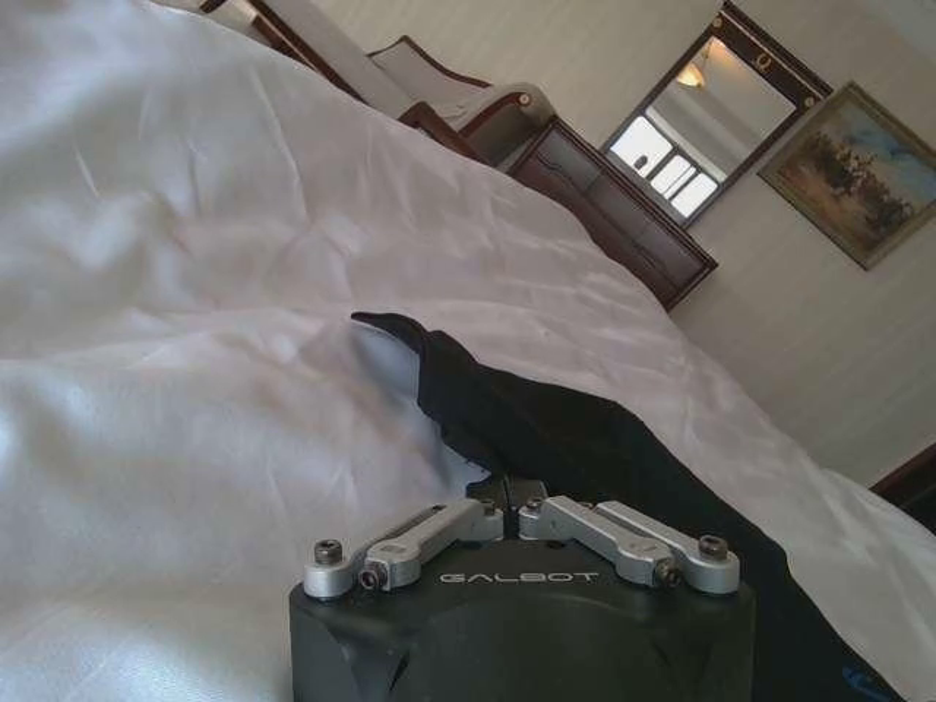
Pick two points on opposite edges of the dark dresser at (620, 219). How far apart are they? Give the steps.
Actual span ≈ 112.2 cm
Opposite edges: (532, 144), (695, 284)
Span in the image = sqrt((695 - 532)^2 + (284 - 144)^2) = 215 px
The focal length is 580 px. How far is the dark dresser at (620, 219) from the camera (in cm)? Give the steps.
Depth = focal length * actual span / span in the image = 580 * 112.2 / 215 = 302.7 cm
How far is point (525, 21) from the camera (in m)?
3.384
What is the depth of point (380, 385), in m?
0.238
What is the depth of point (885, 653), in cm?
50.5
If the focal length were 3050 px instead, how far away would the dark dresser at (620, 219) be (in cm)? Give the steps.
Depth = focal length * actual span / span in the image = 3050 * 112.2 / 215 = 1591.7 cm
